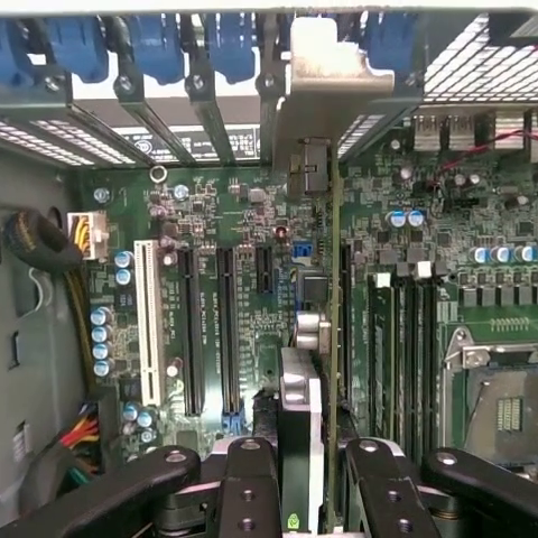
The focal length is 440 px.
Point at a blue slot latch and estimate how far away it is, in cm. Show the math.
Pixel: (161, 46)
Opposite edges: (134, 53), (179, 44)
Apparent span = √((179 - 134)² + (53 - 44)²) = 46 px
Real span ≈ 1.2 cm
Distance = focal length · real span / apparent span = 440 · 1.2 / 46 = 11.5 cm
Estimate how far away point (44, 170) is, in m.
0.206
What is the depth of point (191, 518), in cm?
9.3
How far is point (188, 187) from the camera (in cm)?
23.4
